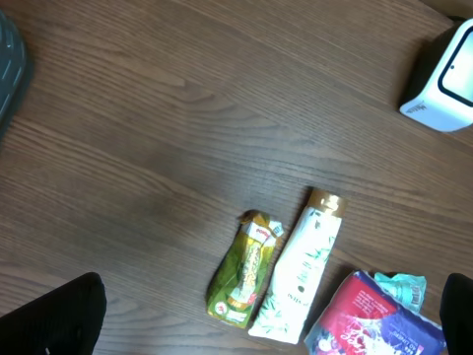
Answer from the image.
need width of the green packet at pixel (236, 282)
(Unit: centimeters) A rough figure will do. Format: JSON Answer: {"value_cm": 6}
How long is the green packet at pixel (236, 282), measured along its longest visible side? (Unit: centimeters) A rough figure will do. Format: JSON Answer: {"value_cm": 14}
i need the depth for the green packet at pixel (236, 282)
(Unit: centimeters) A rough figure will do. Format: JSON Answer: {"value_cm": 38}
